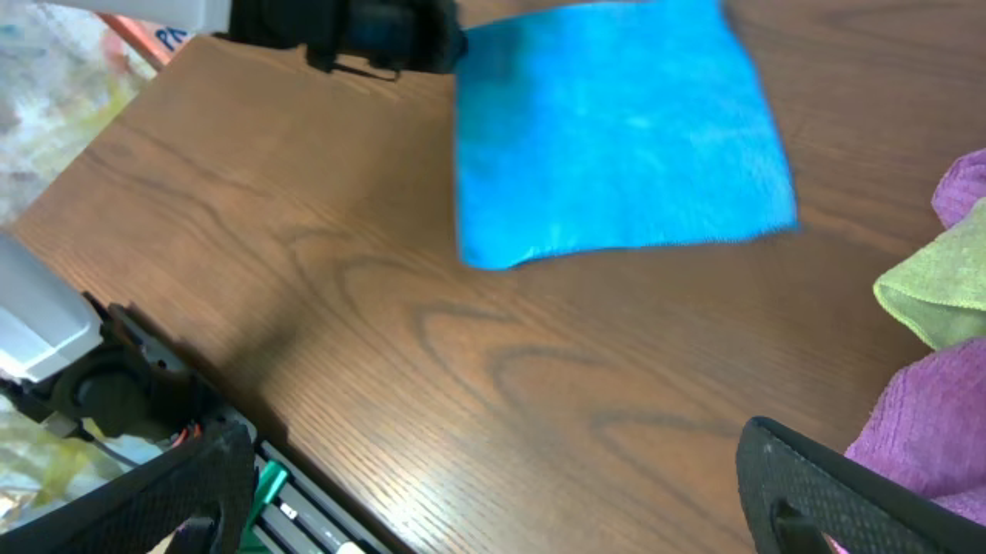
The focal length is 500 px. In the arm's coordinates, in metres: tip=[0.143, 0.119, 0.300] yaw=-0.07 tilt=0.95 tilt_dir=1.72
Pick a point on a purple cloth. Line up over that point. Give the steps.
Purple cloth: pixel (918, 445)
Where the gripper would land: (616, 521)
Offset right in the picture: about 0.195 m
Offset up in the picture: about 0.042 m
Picture right, in the arm's axes = (cos(yaw), sin(yaw)) = (cos(-0.07), sin(-0.07)) = (0.998, -0.070)
Picture up, in the arm's axes = (-sin(yaw), cos(yaw)) = (0.070, 0.998)
Move = offset right * picture right + offset up * picture up = 0.195 * (0.998, -0.070) + 0.042 * (0.070, 0.998) = (0.198, 0.028) m
Target = tip + move = (0.143, 0.119) + (0.198, 0.028) = (0.341, 0.147) m
Length of the move = sqrt(0.198^2 + 0.028^2) = 0.200 m
Lined up before moving (within 0.02 m)? 0.200 >= 0.02, so no
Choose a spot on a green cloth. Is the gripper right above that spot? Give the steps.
Green cloth: pixel (929, 291)
Where the gripper would land: (616, 521)
Offset right in the picture: about 0.226 m
Offset up in the picture: about 0.137 m
Picture right, in the arm's axes = (cos(yaw), sin(yaw)) = (cos(-0.07), sin(-0.07)) = (0.998, -0.070)
Picture up, in the arm's axes = (-sin(yaw), cos(yaw)) = (0.070, 0.998)
Move = offset right * picture right + offset up * picture up = 0.226 * (0.998, -0.070) + 0.137 * (0.070, 0.998) = (0.235, 0.121) m
Target = tip + move = (0.143, 0.119) + (0.235, 0.121) = (0.378, 0.240) m
Length of the move = sqrt(0.235^2 + 0.121^2) = 0.264 m
Lined up (within 0.02 m)? 0.264 >= 0.02, so no
